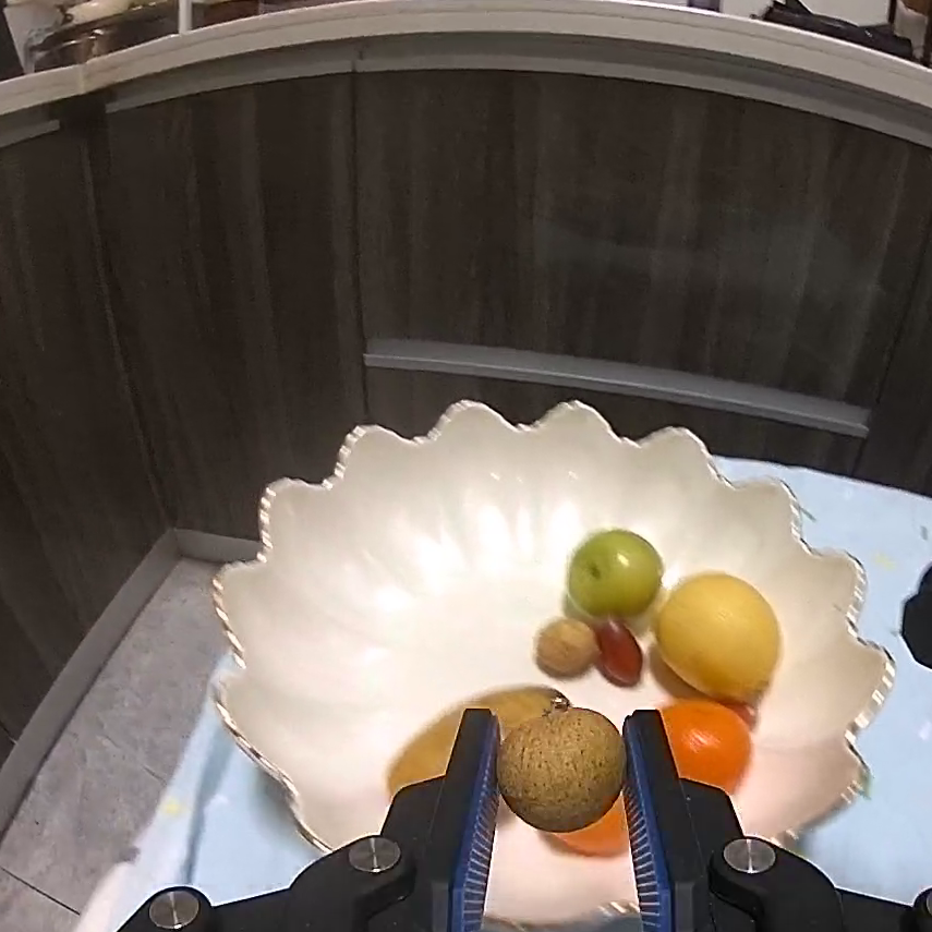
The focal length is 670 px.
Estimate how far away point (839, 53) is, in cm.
43.1
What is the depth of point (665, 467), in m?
0.371
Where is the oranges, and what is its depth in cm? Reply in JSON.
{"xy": [707, 743], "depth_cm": 24.8}
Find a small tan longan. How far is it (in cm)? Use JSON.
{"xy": [560, 769], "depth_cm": 10.6}
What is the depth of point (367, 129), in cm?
55.5
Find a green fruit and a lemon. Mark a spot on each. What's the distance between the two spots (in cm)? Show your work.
Green fruit: pixel (615, 569), depth ~ 31.3 cm
Lemon: pixel (718, 624), depth ~ 28.6 cm
Difference across the image ~ 4.9 cm
Depth difference = 31.3 - 28.6 = 2.7 cm
Total distance = sqrt(difference across the image**2 + depth difference**2) = sqrt(4.9**2 + 2.7**2) = 5.6 cm
